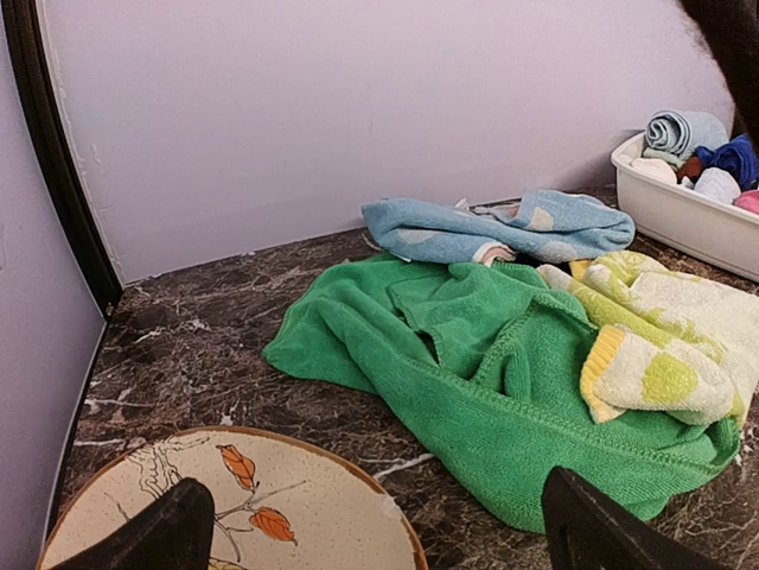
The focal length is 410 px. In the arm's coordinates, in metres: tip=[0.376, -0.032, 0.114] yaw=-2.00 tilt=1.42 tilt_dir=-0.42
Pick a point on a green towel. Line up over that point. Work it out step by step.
Green towel: pixel (472, 350)
Where the gripper would land: below the picture
Error right in the picture: about 0.052 m
Error up in the picture: about 0.123 m
Picture right, in the arm's axes = (cos(yaw), sin(yaw)) = (cos(-2.00), sin(-2.00)) = (-0.416, -0.909)
Picture up, in the arm's axes = (-sin(yaw), cos(yaw)) = (0.909, -0.416)
Move = error right * picture right + error up * picture up = 0.052 * (-0.416, -0.909) + 0.123 * (0.909, -0.416) = (0.090, -0.098) m
Target = tip + move = (0.376, -0.032) + (0.090, -0.098) = (0.466, -0.130) m
Distance to move = sqrt(0.090^2 + (-0.098)^2) = 0.133 m
Already lined up (within 0.02 m)? 0.133 >= 0.02, so no
